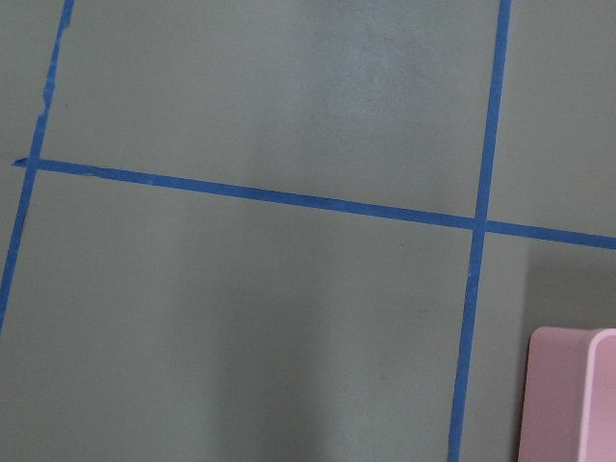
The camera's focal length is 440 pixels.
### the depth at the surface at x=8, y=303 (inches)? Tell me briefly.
Roughly 15.5 inches from the viewpoint.

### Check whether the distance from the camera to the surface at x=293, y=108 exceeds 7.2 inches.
yep

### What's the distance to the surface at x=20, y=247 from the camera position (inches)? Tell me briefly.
That's 15.7 inches.

